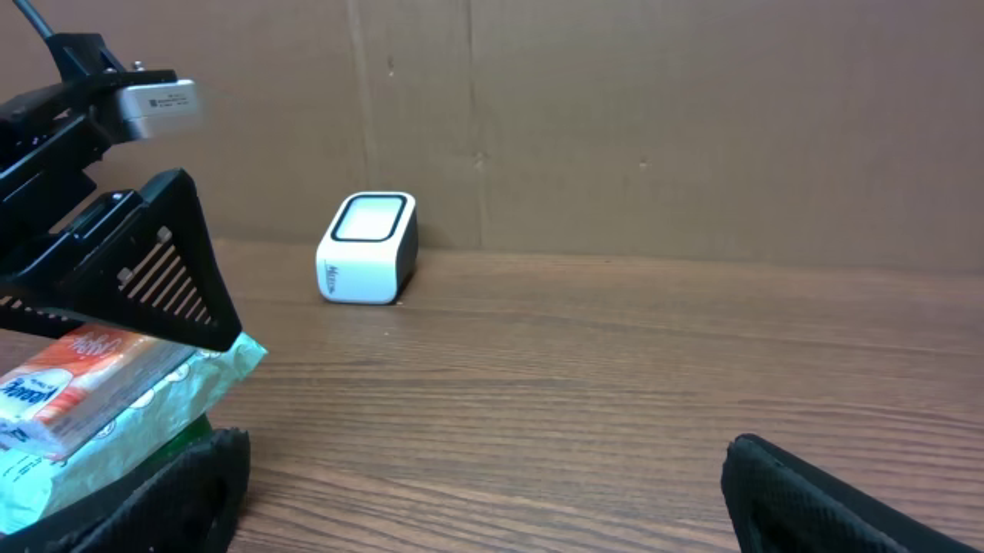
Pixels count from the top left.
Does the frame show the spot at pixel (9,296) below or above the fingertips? Above.
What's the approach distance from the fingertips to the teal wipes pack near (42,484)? 72 millimeters.
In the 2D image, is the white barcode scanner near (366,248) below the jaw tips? No.
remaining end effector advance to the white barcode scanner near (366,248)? 405 millimeters.
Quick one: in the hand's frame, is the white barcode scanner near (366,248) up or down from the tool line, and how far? Down by 117 millimeters.
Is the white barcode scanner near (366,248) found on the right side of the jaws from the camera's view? No.
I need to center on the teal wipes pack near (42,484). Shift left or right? Left.
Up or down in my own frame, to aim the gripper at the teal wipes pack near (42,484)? Down.
